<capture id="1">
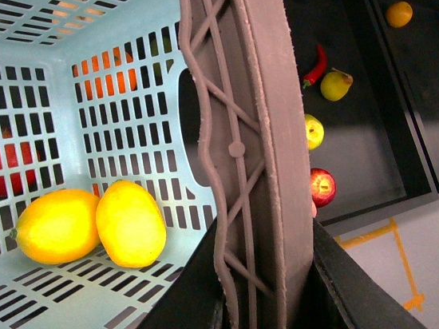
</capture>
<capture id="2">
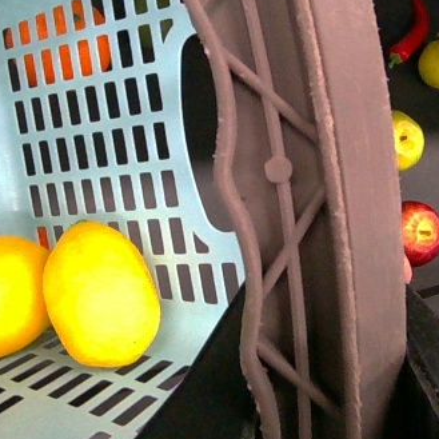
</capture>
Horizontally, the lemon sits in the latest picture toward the left.
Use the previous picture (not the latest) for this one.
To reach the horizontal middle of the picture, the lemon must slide right.
